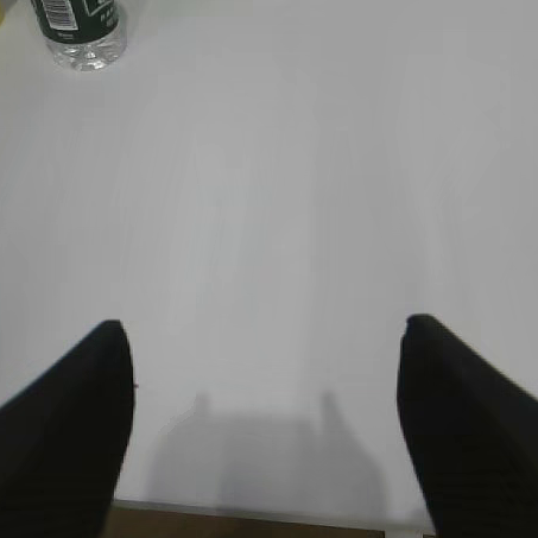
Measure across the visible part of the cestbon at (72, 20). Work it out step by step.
True span ≈ 5.4 cm
Opposite edges: (40, 31), (118, 5)
Span in the image = √((118 - 40)² + (31 - 5)²) = 82 px
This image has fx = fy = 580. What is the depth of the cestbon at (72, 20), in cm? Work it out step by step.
Depth = focal length × true span / span in the image = 580 × 5.4 / 82 = 38.2 cm
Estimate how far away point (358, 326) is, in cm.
29.8
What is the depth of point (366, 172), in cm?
35.3
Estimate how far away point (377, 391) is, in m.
0.279
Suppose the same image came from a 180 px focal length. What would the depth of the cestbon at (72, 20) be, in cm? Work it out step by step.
Depth = focal length × true span / span in the image = 180 × 5.4 / 82 = 11.9 cm
